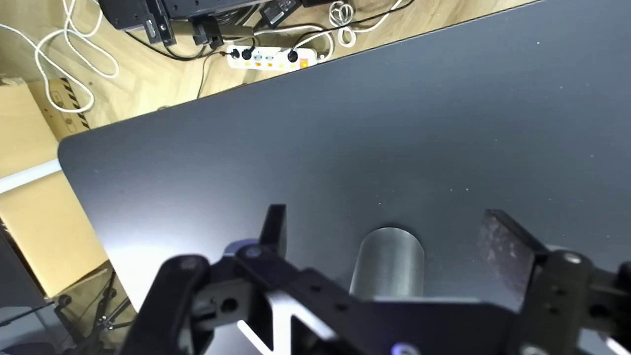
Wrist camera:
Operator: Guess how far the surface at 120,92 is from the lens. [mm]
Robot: Somewhere near 1754 millimetres.
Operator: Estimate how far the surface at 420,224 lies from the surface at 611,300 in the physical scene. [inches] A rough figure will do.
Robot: Approximately 17 inches.
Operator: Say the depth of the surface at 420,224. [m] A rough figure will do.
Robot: The surface at 420,224 sits about 0.53 metres away.
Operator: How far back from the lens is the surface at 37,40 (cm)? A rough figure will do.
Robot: I'd say 179 centimetres.
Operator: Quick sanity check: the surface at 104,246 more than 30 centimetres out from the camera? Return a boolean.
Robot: true
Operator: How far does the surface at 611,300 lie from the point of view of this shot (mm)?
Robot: I'd say 111 millimetres.
